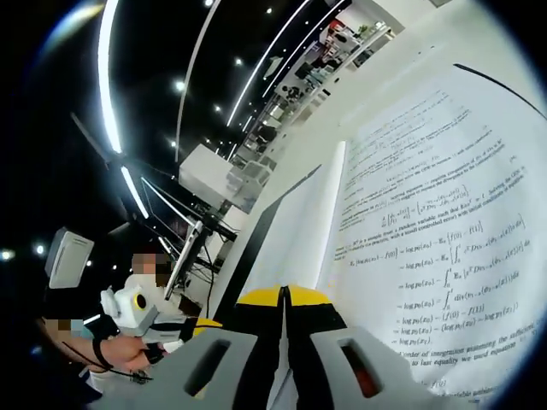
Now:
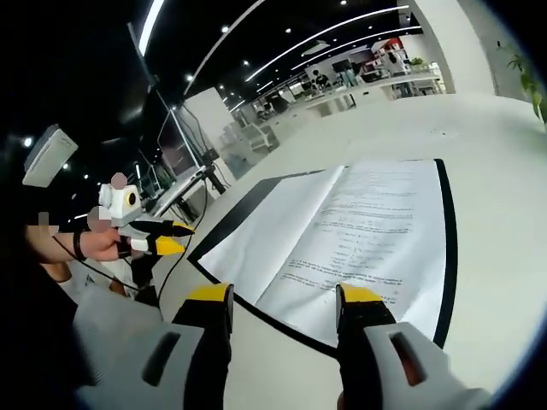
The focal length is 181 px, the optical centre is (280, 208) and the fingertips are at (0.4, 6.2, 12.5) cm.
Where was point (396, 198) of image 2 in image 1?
[448, 131]
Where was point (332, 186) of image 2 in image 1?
[342, 170]
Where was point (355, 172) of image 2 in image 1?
[364, 139]
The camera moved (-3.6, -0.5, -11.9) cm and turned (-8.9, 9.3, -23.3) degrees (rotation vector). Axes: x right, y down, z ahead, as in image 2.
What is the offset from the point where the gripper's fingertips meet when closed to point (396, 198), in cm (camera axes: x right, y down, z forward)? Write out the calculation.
Match in image 1: (448, 131)
Lens distortion: too large to triangulate
Estimated depth ≈ 20.6 cm
Right of the camera ≈ 15.5 cm
Down from the camera ≈ -1.4 cm
Offset = (right, down, depth) - fingertips = (15.5, -1.4, 20.6) - (0.4, 6.2, 12.5) = (15.1, -7.6, 8.1) cm
If I closed now, would that point be between the fingertips? no
